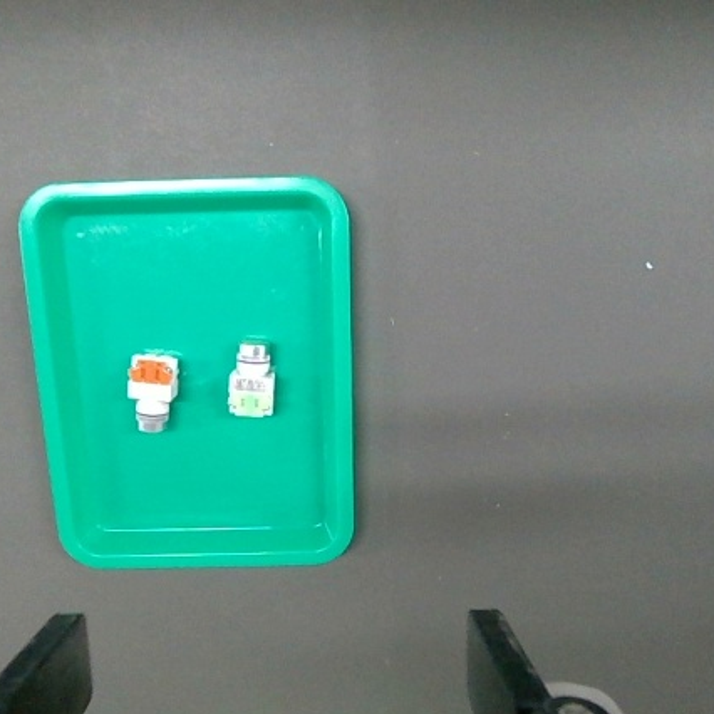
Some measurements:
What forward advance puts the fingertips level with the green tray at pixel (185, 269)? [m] About 0.399 metres.
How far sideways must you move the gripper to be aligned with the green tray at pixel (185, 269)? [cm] From here, 10.6 centimetres to the left.
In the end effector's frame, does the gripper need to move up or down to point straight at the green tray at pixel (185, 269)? It's up.
